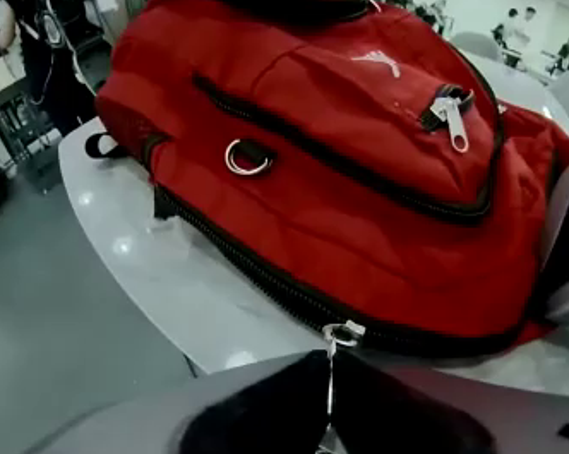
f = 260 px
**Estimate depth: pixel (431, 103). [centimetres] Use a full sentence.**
The scene depth at pixel (431, 103) is 13.8 cm.

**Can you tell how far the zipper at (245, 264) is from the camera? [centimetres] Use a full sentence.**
The camera is separated from the zipper at (245, 264) by 14.2 cm.

